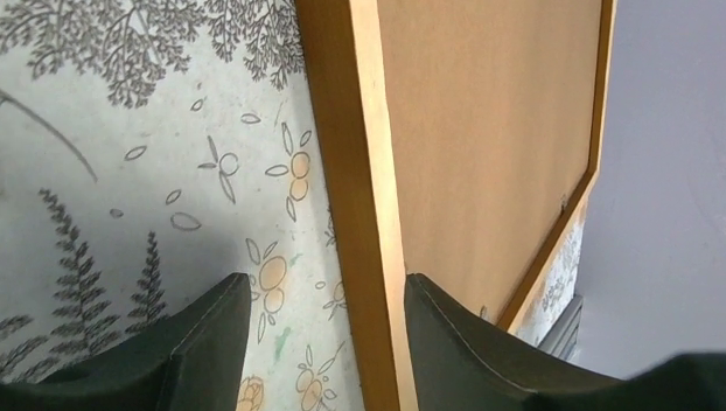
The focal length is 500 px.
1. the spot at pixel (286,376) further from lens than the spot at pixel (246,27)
yes
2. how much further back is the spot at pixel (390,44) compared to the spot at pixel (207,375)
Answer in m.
0.088m
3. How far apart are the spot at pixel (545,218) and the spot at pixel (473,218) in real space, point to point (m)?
0.177m
